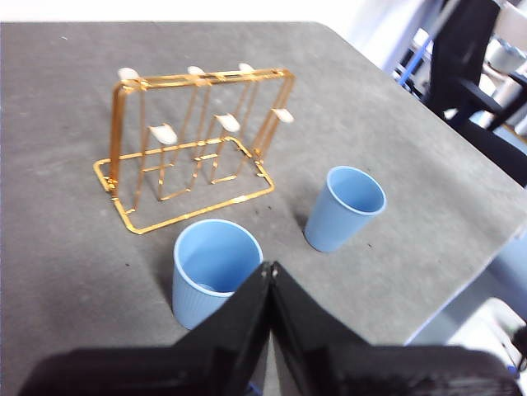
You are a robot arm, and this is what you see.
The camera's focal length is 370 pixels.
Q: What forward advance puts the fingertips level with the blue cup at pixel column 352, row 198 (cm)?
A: That'd be 35.9 centimeters.
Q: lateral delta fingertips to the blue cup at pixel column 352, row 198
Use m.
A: Maybe 0.111 meters right.
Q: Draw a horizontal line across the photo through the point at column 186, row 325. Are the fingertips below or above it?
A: In the photo, the fingertips are above the point at column 186, row 325.
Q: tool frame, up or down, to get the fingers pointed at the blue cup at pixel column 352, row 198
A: It's down.
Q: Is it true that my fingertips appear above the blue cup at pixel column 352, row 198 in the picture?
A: No.
